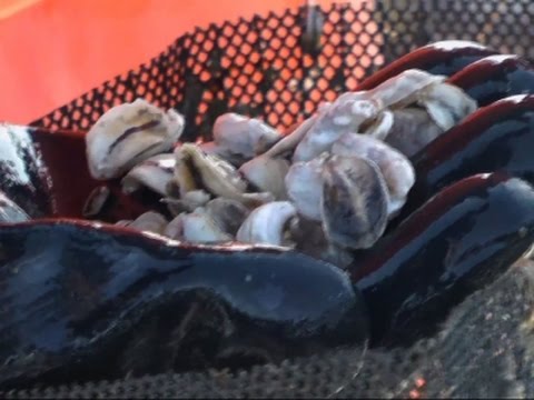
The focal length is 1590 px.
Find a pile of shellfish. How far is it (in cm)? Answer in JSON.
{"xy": [279, 169], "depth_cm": 62.0}
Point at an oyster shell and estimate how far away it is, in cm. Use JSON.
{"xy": [213, 177], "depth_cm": 62.0}
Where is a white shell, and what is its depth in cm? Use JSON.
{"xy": [130, 137], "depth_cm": 66.5}
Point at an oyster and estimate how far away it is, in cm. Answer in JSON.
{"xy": [417, 109], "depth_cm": 60.2}
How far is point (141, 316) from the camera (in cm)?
52.8
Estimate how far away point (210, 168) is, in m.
0.621
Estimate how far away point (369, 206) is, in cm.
54.3
